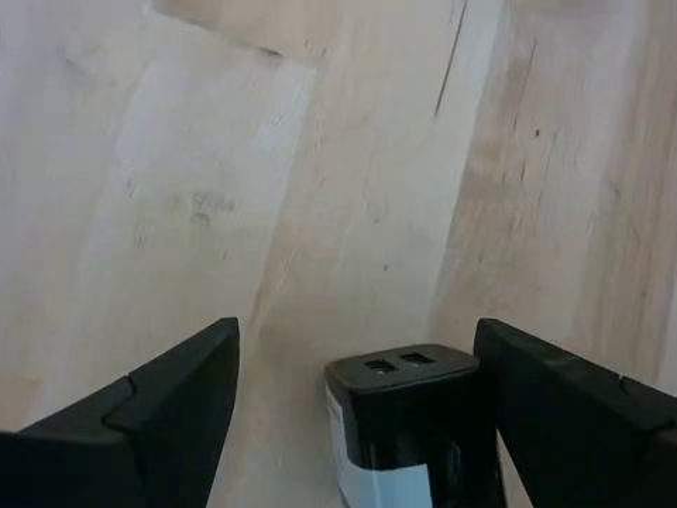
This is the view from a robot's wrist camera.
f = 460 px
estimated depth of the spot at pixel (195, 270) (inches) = 4.0
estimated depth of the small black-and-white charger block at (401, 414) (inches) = 3.4
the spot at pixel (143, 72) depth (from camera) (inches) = 3.9
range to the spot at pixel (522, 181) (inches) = 4.8
